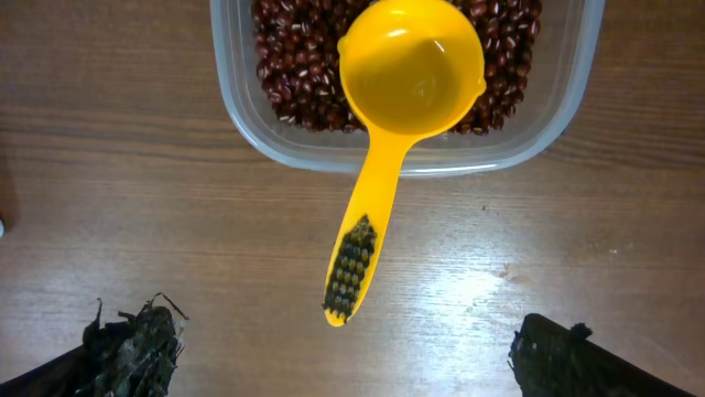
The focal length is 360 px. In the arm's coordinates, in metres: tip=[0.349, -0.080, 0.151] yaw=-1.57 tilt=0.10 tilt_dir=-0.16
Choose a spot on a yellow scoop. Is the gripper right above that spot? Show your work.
Yellow scoop: pixel (412, 61)
Spot straight below the gripper: (347, 225)
Gap right in the image ≈ 0.030 m
Gap up in the image ≈ 0.070 m
Image right, in the arm's axes = (cos(yaw), sin(yaw)) = (cos(-1.57), sin(-1.57)) = (0.001, -1.000)
Image up, in the arm's axes = (-sin(yaw), cos(yaw)) = (1.000, 0.001)
Move = gap right · image right + gap up · image up = 0.030 · (0.001, -1.000) + 0.070 · (1.000, 0.001) = (0.070, -0.030) m
Target = tip + move = (0.349, -0.080) + (0.070, -0.030) = (0.419, -0.110) m
Distance to move = √(0.070² + (-0.030)²) = 0.076 m
Lined up (within 0.02 m)? 0.076 ≥ 0.02, so no
